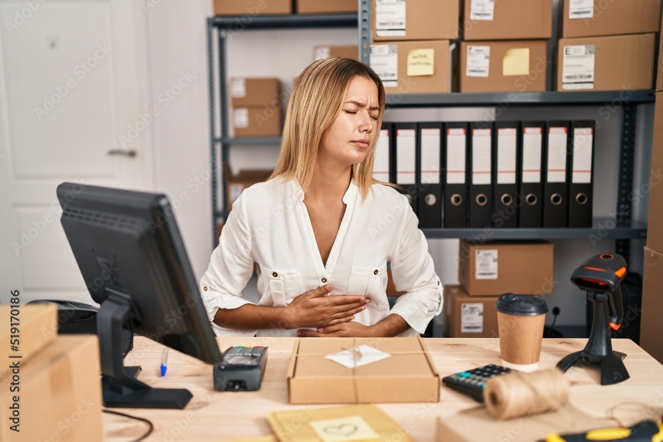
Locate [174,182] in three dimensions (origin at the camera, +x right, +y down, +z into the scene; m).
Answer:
(-0.87, -0.21, 2.93)

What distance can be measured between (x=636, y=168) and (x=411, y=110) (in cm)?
98

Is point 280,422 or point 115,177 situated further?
point 115,177

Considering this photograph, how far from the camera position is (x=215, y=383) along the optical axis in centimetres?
89

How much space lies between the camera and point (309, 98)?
140 centimetres

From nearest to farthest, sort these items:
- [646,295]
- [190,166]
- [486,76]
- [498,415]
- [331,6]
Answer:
[498,415] < [646,295] < [486,76] < [331,6] < [190,166]

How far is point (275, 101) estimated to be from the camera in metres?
2.53

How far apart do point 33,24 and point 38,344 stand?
283cm

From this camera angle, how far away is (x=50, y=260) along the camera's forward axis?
303 centimetres

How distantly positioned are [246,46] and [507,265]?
1.74m

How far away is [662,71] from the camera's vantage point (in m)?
1.46

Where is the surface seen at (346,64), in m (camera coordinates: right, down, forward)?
(0.04, -0.42, 1.41)

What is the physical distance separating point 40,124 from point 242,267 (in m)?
2.15

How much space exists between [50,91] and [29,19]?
391 mm

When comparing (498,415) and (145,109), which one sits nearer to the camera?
(498,415)

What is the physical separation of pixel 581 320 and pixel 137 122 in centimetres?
249

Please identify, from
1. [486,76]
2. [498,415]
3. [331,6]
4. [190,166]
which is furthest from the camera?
[190,166]

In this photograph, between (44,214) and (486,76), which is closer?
(486,76)

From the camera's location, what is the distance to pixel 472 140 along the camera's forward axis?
194 cm

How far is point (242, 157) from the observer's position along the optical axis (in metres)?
2.83

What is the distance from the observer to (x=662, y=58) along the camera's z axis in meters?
1.50

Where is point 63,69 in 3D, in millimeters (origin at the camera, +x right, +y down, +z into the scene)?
(-1473, -830, 2893)

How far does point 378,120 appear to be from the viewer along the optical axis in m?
1.54
